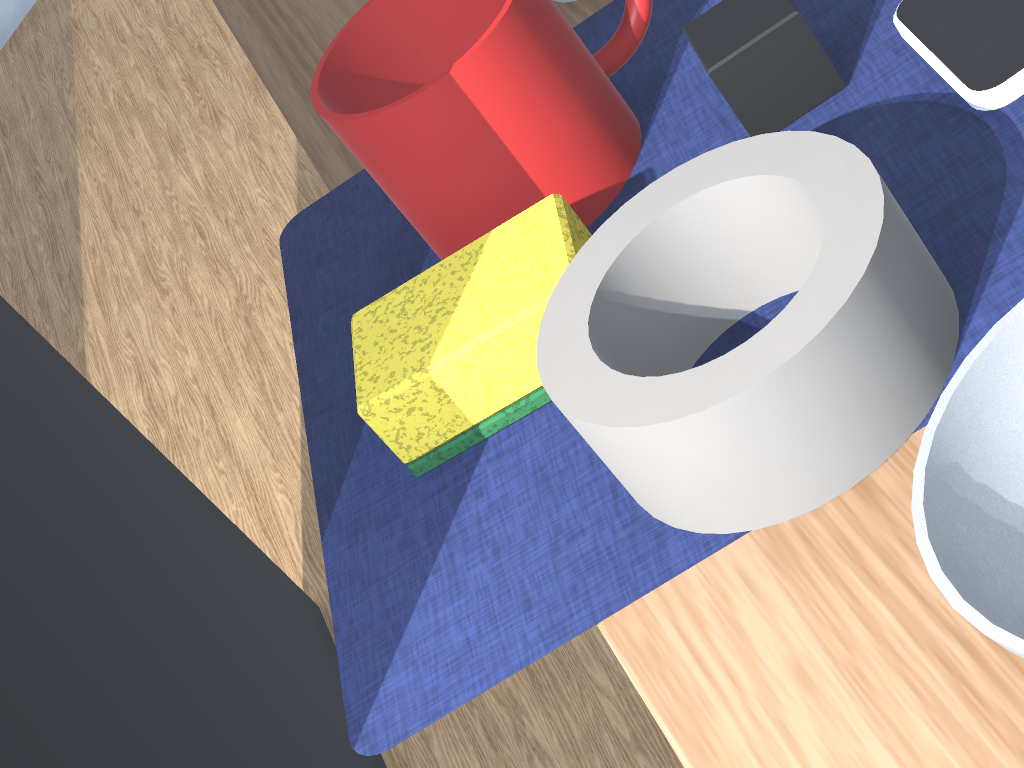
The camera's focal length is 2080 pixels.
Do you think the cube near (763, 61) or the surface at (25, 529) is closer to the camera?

the cube near (763, 61)

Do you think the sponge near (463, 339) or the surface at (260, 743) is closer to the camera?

the sponge near (463, 339)

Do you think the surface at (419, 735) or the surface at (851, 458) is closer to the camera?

the surface at (851, 458)

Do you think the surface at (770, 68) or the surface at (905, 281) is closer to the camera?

the surface at (905, 281)

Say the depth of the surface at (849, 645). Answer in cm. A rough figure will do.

around 53 cm

